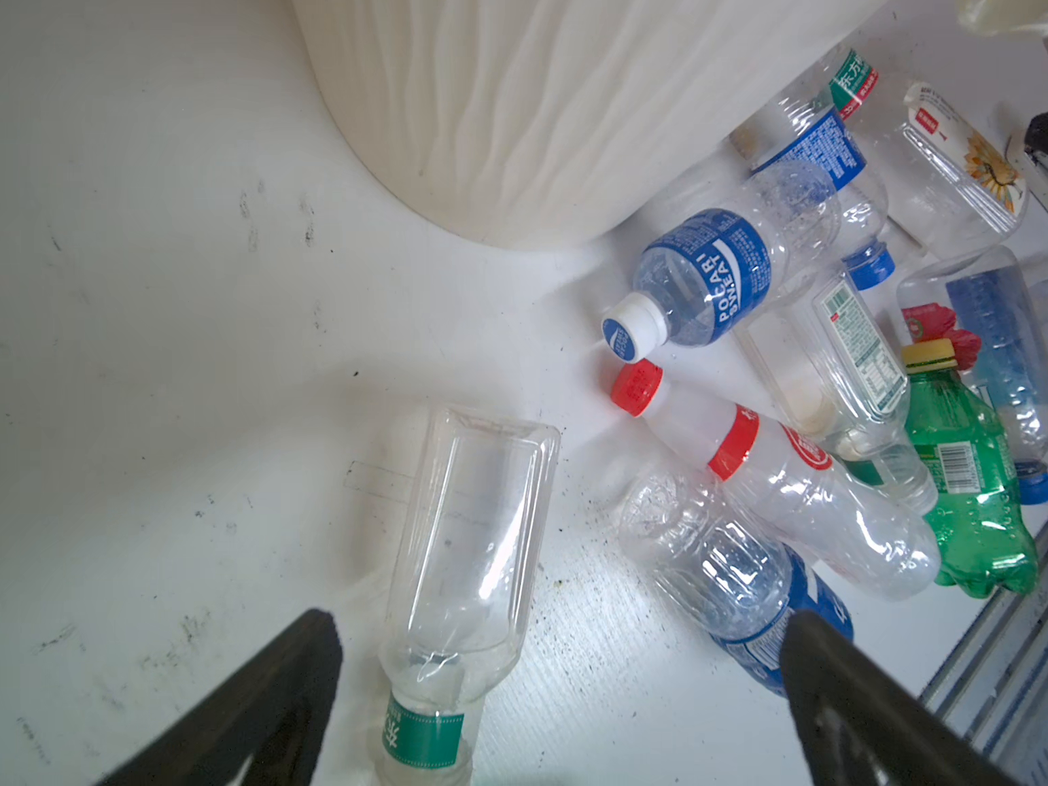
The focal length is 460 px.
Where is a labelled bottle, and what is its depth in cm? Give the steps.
Position in the image: (783, 478)
Endpoints: (621, 369), (929, 584)
Apparent size = sqrt((929 - 621)**2 + (584 - 369)**2) = 376 px
Physical size ~ 20.2 cm
Distance from the camera = focal length * physical size / apparent size = 460 * 20.2 / 376 = 24.7 cm
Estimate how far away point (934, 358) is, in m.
0.315
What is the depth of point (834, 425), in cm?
30.1
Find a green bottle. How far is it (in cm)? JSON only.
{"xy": [955, 430], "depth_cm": 29.9}
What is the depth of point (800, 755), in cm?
28.0
